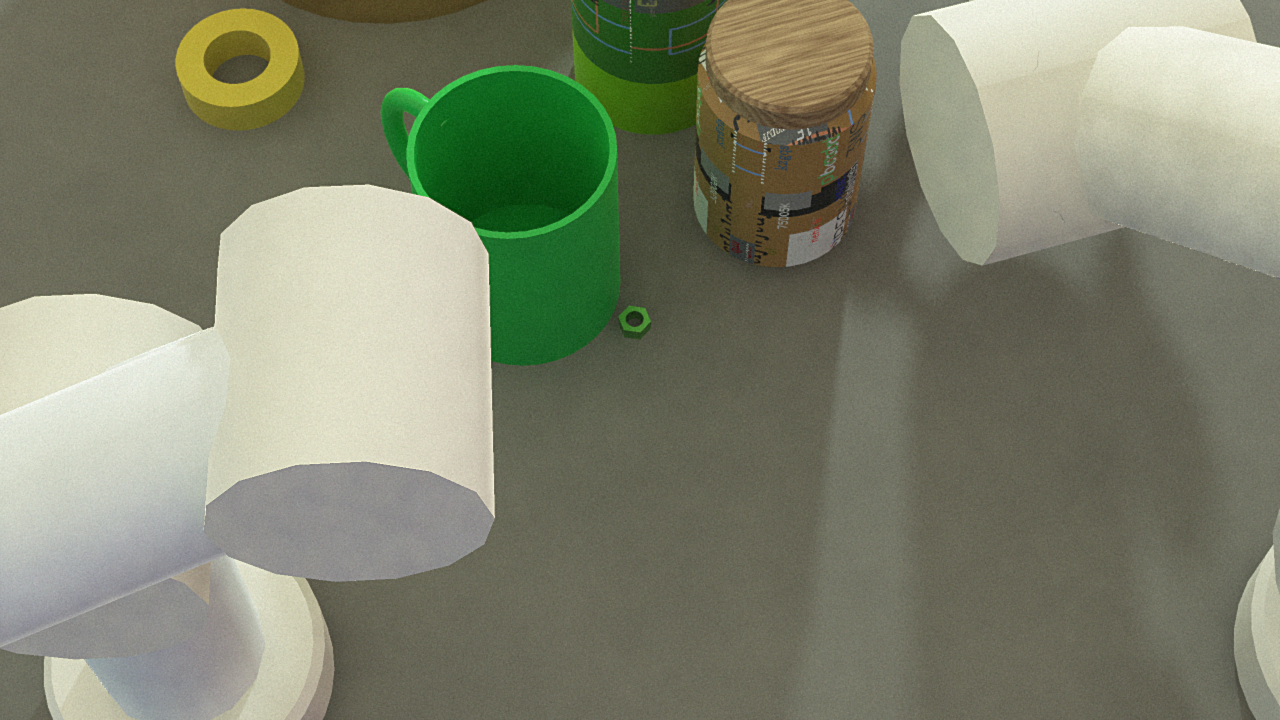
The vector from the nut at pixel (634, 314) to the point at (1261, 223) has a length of 31.3 centimetres.
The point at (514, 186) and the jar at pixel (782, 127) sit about 15.1 centimetres from each other.
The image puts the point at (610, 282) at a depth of 87.0 centimetres.
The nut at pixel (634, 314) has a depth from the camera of 89.2 centimetres.
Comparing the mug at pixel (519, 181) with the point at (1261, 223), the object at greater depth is the mug at pixel (519, 181).
